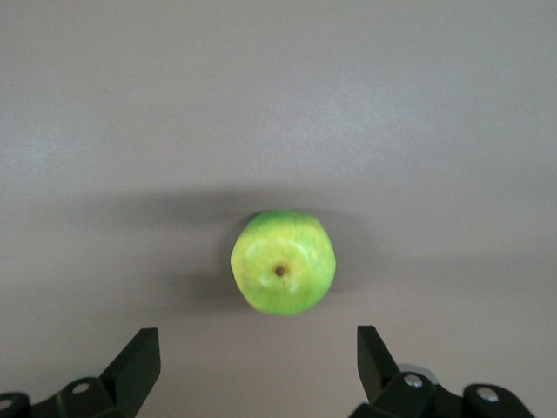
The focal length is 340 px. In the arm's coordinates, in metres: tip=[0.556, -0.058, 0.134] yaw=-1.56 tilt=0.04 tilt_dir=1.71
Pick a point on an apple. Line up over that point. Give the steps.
Apple: pixel (283, 261)
Spot straight below the gripper: (268, 284)
Offset right in the image: about 0.011 m
Offset up in the image: about 0.017 m
Image right, in the arm's axes = (cos(yaw), sin(yaw)) = (cos(-1.56), sin(-1.56)) = (0.011, -1.000)
Image up, in the arm's axes = (-sin(yaw), cos(yaw)) = (1.000, 0.011)
Move = offset right * image right + offset up * image up = 0.011 * (0.011, -1.000) + 0.017 * (1.000, 0.011) = (0.017, -0.011) m
New position = tip + move = (0.556, -0.058) + (0.017, -0.011) = (0.573, -0.069) m
Length of the move = sqrt(0.017^2 + (-0.011)^2) = 0.02025 m
Lined up before moving (within 0.02 m)? 0.02025 >= 0.02, so no
